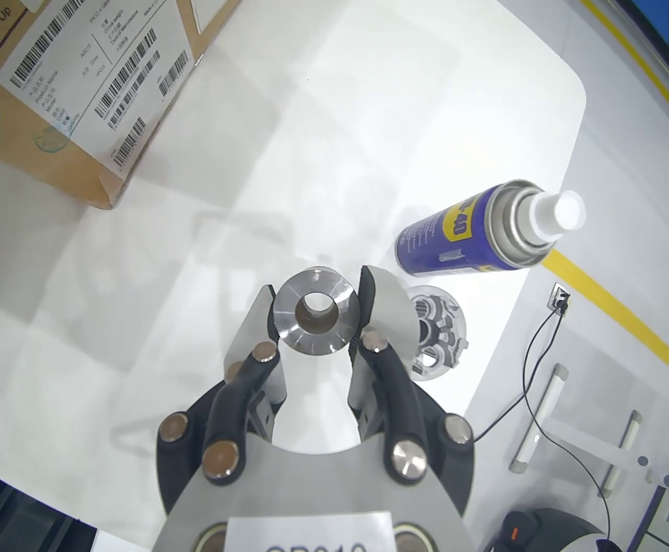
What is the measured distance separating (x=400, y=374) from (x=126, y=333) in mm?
186

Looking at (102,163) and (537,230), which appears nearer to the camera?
(537,230)

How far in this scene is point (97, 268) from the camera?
0.553 ft

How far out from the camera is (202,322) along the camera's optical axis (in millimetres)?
181

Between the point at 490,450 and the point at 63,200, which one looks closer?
the point at 63,200

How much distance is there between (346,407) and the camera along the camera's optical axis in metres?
0.199

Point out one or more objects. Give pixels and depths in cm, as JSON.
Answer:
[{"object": "white cap", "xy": [562, 212], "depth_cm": 9.5}]

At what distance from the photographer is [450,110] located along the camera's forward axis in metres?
0.211

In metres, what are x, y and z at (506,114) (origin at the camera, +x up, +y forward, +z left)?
(0.160, 0.221, -0.176)

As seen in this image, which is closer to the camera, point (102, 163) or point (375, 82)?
point (102, 163)

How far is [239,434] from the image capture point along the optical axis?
0.201 feet

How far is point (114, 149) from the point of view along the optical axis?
0.485 feet

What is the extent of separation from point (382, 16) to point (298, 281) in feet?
0.847

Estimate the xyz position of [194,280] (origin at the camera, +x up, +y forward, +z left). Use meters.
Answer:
(-0.001, 0.179, 0.092)

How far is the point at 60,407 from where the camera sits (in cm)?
16.5

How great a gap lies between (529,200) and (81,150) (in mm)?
228

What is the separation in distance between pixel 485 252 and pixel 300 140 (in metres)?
0.153

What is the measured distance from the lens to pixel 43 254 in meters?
0.162
